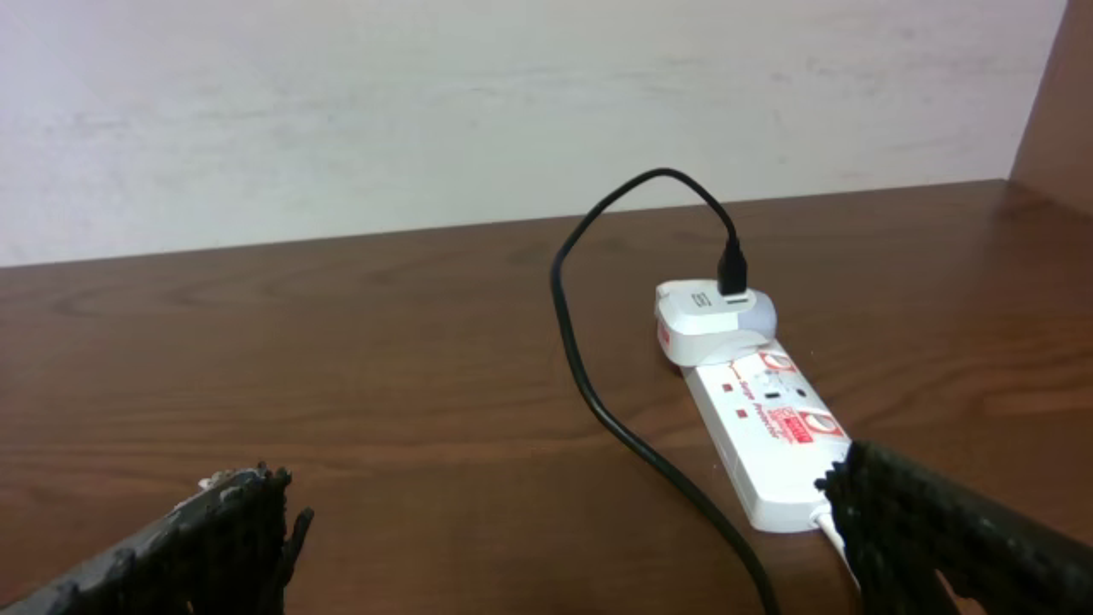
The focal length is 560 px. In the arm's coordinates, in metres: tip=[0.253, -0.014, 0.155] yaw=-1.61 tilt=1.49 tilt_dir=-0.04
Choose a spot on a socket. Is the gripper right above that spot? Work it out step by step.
Socket: at (769, 434)
Going straight down, the gripper lands: below the image
Error right in the image ≈ 0.108 m
Error up in the image ≈ 0.149 m
Image right, in the arm's axes = (cos(yaw), sin(yaw)) = (cos(-1.61), sin(-1.61)) = (-0.039, -0.999)
Image up, in the arm's axes = (-sin(yaw), cos(yaw)) = (0.999, -0.039)
Move = error right × image right + error up × image up = 0.108 × (-0.039, -0.999) + 0.149 × (0.999, -0.039) = (0.145, -0.114) m
Goal = tip + move = (0.253, -0.014) + (0.145, -0.114) = (0.398, -0.128) m
Distance to move = √(0.145² + (-0.114)²) = 0.184 m
Lined up (within 0.02 m)? 0.184 ≥ 0.02, so no
